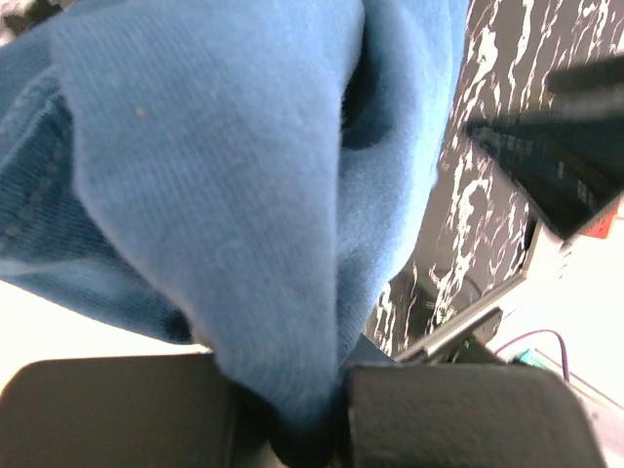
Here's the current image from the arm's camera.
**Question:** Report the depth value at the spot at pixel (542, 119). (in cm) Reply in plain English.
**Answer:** The range from the camera to the spot at pixel (542, 119) is 16.7 cm.

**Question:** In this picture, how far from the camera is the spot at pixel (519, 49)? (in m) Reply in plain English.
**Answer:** The spot at pixel (519, 49) lies at roughly 0.359 m from the camera.

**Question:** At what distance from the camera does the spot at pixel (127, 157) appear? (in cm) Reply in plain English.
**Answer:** From the lens, the spot at pixel (127, 157) is about 6.3 cm away.

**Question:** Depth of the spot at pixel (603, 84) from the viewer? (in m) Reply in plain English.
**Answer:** The spot at pixel (603, 84) appears at a camera distance of 0.220 m.

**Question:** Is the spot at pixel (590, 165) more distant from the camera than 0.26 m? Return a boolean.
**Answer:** False

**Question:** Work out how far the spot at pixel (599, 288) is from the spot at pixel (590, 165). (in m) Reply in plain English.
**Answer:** The Euclidean distance from the spot at pixel (599, 288) to the spot at pixel (590, 165) measures 0.696 m.

